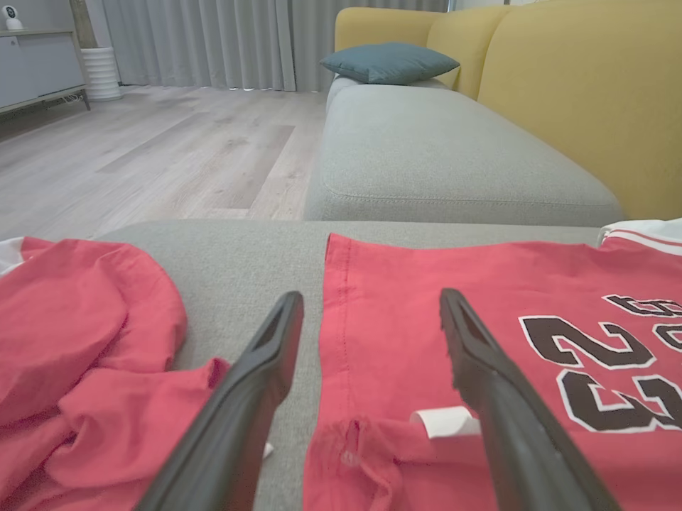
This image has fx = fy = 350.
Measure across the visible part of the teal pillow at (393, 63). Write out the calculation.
Actual span ≈ 64.8 cm
Endpoints: (321, 63), (459, 63)
Apparent span = 459 - 321 = 138 px
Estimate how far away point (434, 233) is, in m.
0.385
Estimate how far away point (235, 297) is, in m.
0.268
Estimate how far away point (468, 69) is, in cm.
151.4
